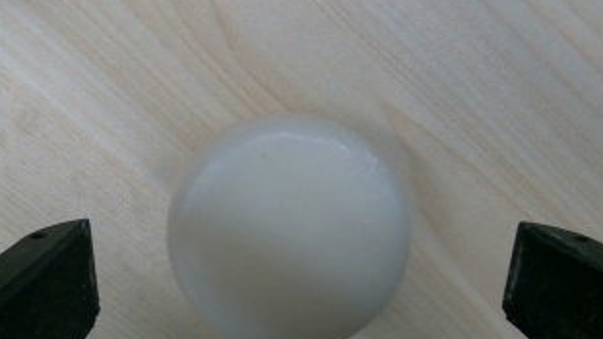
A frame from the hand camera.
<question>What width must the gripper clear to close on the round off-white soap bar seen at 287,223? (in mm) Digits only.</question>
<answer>62</answer>
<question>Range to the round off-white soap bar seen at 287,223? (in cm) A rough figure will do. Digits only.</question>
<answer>11</answer>
